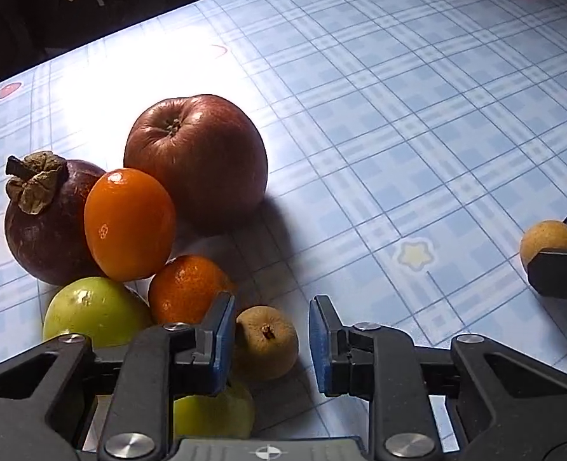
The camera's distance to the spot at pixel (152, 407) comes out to 74 mm.
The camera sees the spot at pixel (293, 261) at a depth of 211 mm.
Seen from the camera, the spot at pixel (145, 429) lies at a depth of 66 mm.
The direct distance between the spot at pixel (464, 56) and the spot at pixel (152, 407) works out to 287 mm.
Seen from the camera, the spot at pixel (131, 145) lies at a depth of 196 mm.
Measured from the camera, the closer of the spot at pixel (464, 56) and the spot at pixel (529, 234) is the spot at pixel (529, 234).
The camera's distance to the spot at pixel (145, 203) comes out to 170 mm.
